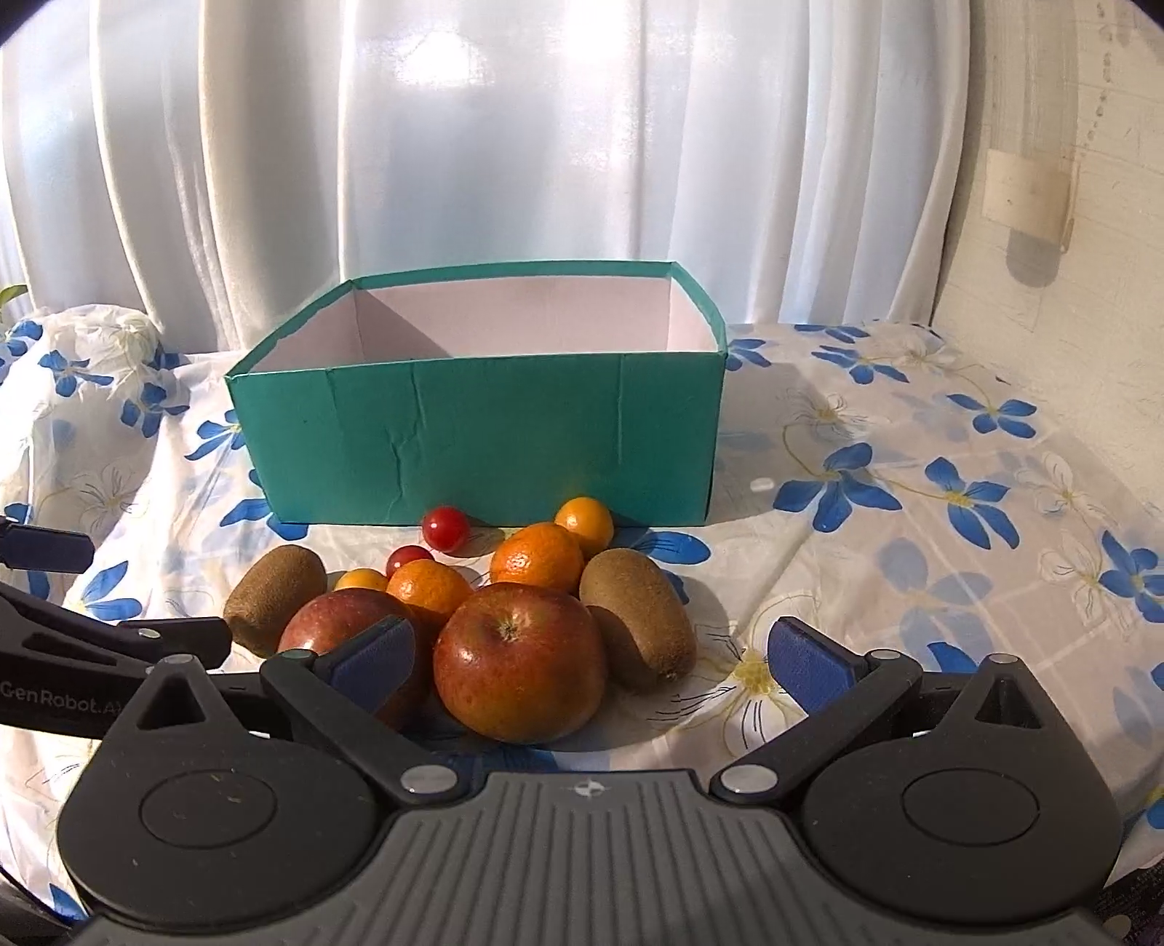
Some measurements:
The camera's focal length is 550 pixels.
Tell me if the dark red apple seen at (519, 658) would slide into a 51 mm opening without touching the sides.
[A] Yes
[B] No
B
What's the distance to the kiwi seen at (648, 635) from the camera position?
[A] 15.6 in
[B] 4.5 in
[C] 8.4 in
C
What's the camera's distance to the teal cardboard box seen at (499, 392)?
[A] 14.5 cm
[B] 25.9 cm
B
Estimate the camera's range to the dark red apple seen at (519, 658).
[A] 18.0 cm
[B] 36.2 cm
A
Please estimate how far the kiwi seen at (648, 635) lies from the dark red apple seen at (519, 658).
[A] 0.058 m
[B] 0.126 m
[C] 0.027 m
A
